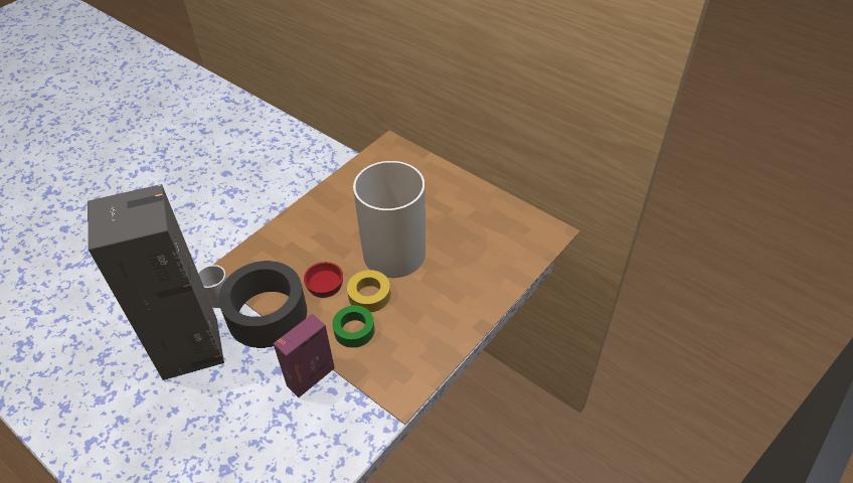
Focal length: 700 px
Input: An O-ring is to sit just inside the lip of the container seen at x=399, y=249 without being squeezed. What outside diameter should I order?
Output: ~8.5 cm.
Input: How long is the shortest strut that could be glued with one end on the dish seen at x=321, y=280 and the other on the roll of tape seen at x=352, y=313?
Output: ~3.6 cm.
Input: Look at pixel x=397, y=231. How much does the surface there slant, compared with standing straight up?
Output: ~0 deg.
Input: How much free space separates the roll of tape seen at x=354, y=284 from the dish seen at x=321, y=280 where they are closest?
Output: ~1.0 cm.
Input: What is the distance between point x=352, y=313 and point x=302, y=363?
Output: ~11.9 cm.
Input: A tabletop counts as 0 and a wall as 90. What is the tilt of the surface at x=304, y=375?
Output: ~90 deg.
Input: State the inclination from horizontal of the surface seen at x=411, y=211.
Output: ~90 deg.
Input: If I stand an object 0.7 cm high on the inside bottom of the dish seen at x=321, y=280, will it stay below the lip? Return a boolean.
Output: True
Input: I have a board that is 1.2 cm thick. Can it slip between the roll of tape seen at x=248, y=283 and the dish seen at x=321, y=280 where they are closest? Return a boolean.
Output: False
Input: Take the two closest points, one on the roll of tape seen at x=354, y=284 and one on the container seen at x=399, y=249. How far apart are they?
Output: ~0.7 cm.
